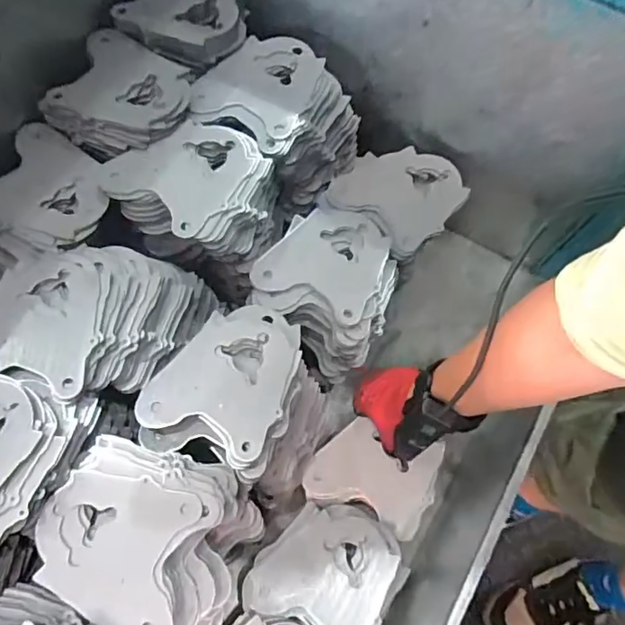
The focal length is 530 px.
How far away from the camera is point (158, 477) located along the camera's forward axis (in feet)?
1.53

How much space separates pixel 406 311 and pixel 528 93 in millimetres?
295

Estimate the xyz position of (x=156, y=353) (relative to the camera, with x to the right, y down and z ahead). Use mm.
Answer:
(-163, 44, 537)

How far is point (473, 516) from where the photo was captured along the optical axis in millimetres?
663

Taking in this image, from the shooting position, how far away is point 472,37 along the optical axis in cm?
61.7

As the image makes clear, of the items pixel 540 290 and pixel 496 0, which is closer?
pixel 540 290

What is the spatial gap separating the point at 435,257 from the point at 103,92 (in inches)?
19.21

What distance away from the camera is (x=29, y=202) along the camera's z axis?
0.59 meters

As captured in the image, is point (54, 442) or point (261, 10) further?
point (261, 10)

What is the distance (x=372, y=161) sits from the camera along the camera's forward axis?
755 millimetres

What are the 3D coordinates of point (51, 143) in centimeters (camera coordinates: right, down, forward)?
(-32.6, -20.9, 64.6)

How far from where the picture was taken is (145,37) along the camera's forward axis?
0.69m

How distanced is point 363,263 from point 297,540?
320 mm

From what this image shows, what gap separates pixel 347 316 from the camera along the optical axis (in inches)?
23.60

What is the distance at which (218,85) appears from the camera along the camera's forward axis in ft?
2.14

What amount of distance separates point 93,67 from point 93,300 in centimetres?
33.0

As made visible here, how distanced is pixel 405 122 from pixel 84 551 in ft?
2.10

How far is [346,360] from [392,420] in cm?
8.4

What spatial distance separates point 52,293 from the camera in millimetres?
520

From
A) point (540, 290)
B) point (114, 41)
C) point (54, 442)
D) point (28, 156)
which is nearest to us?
point (540, 290)

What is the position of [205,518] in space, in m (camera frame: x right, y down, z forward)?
(-0.096, 0.185, 0.460)

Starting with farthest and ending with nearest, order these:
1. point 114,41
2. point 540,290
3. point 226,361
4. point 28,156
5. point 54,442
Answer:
point 114,41
point 28,156
point 226,361
point 54,442
point 540,290
